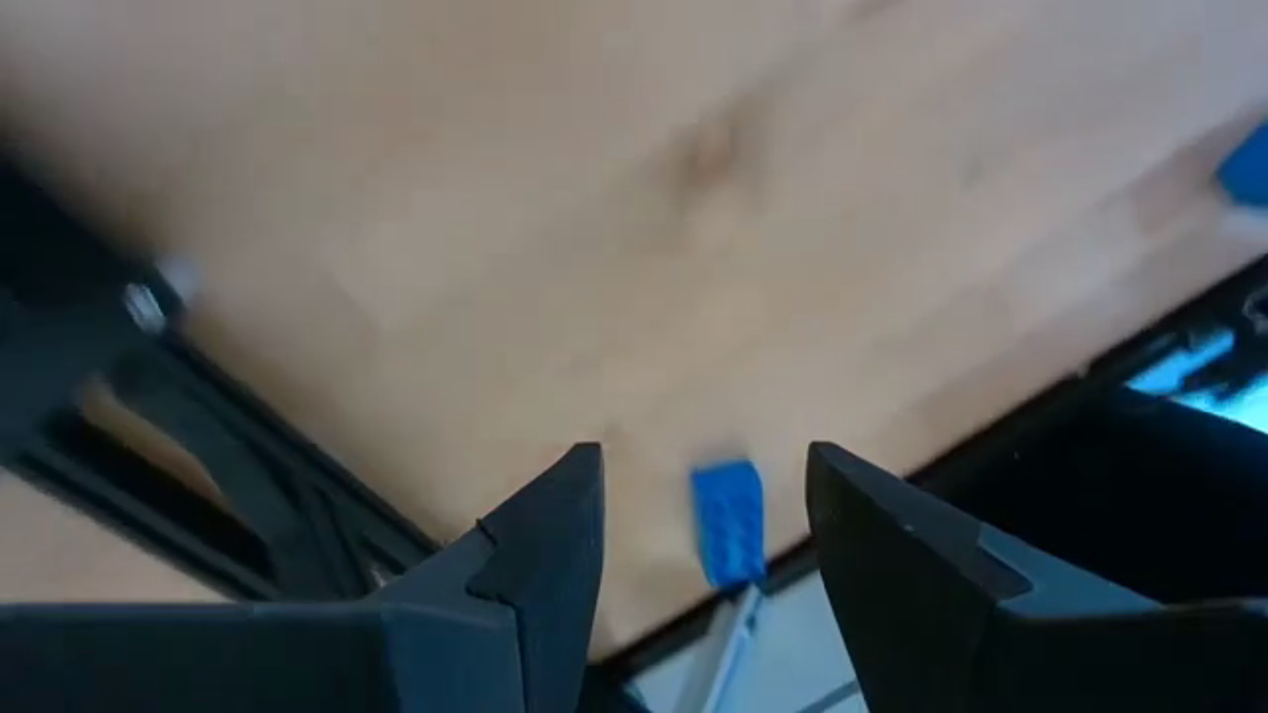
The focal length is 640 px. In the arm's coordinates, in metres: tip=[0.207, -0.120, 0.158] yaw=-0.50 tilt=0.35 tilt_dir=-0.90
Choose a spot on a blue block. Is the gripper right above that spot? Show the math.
Blue block: pixel (728, 513)
Where the gripper would land: (533, 227)
Offset right in the picture ~ 0.083 m
Offset up in the picture ~ -0.150 m
Picture right, in the arm's axes = (cos(yaw), sin(yaw)) = (cos(-0.50), sin(-0.50)) = (0.878, -0.479)
Picture up, in the arm's axes = (-sin(yaw), cos(yaw)) = (0.479, 0.878)
Move = offset right * picture right + offset up * picture up = 0.083 * (0.878, -0.479) + (-0.150) * (0.479, 0.878) = (0.001, -0.171) m
Goal = tip + move = (0.207, -0.120) + (0.001, -0.171) = (0.208, -0.291) m
Distance to move = sqrt(0.001**2 + (-0.171)**2) = 0.171 m
Lined up (within 0.02 m)? 0.171 >= 0.02, so no
